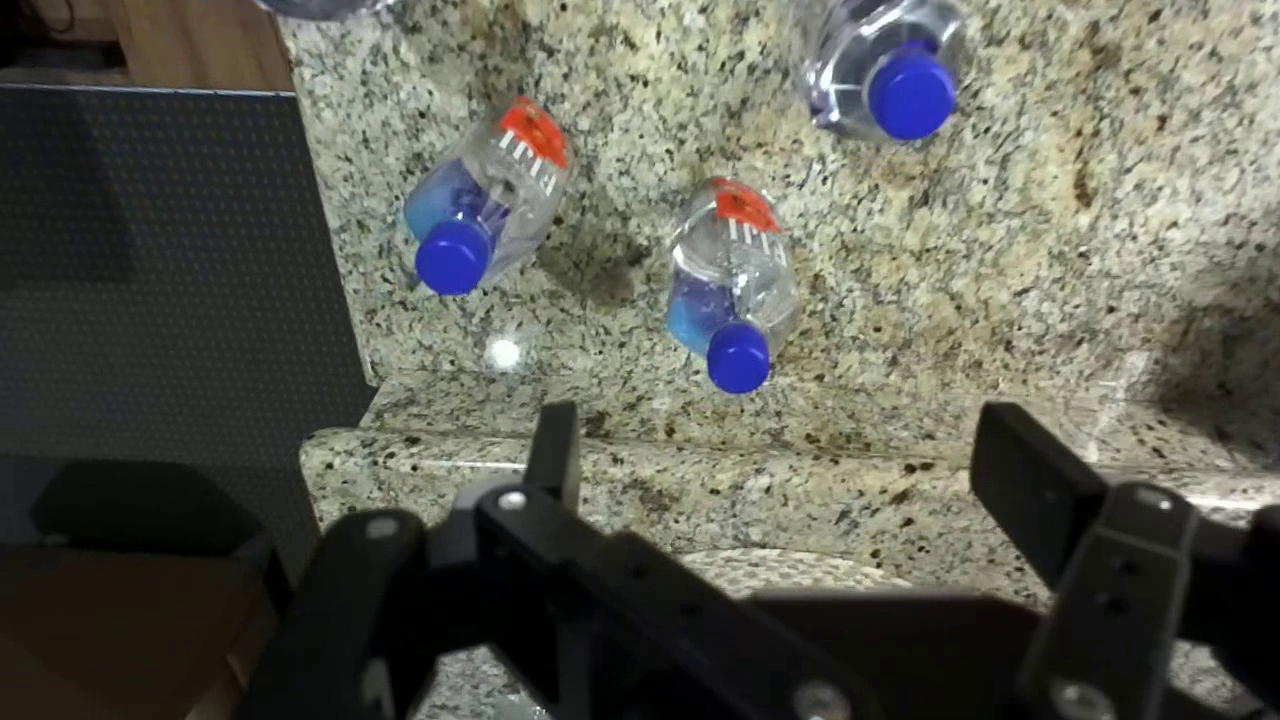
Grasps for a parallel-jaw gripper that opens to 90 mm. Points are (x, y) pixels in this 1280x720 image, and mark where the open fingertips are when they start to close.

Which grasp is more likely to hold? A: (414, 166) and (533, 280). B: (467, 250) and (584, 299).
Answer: A

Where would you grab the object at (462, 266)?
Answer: [[402, 178], [533, 276]]

